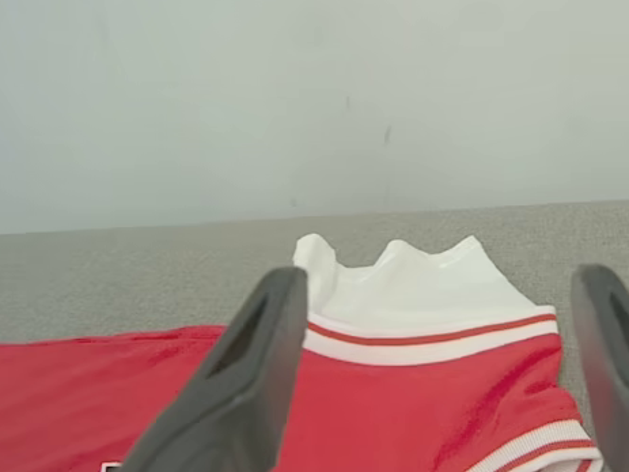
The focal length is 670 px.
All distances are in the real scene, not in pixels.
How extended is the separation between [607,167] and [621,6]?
0.480ft

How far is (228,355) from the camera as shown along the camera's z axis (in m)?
0.094

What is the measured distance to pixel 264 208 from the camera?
2.422 ft

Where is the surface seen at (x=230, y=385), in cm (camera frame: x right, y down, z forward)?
(-1.0, 1.8, 8.7)

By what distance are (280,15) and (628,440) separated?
0.594 meters

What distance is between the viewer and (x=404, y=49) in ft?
1.945

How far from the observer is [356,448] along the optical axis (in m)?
0.280

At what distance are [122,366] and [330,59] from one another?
0.359 m

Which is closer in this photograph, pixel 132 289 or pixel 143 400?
pixel 143 400

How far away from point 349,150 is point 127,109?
23.8 cm

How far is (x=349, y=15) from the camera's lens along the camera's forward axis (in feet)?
1.957

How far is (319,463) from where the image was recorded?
28.0 cm

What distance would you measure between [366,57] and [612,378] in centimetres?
56.1

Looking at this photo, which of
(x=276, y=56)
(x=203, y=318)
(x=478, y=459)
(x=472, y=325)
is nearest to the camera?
(x=478, y=459)

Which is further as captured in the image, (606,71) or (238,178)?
(238,178)

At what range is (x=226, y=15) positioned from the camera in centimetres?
64.2

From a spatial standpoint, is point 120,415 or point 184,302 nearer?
point 120,415

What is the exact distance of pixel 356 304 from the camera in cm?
35.1

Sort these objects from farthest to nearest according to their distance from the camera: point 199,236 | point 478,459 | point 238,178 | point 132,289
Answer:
point 238,178 > point 199,236 > point 132,289 > point 478,459

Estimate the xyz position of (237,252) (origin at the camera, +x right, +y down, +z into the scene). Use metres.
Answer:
(-0.051, 0.011, 0.485)

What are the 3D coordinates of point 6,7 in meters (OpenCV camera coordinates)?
(-0.301, -0.228, 0.728)

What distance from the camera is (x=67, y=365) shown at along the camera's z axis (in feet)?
1.276

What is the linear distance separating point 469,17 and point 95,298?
0.363 m
